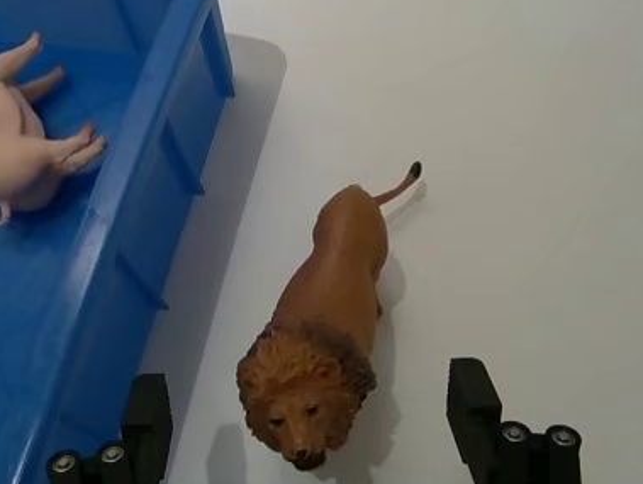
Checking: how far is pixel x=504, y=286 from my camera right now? I'd estimate 0.234 meters.
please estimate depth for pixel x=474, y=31 Depth: 0.284 meters.
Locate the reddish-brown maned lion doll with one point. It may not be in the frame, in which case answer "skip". x=335, y=270
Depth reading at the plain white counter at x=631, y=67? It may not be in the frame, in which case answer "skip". It's about 0.272 meters away.
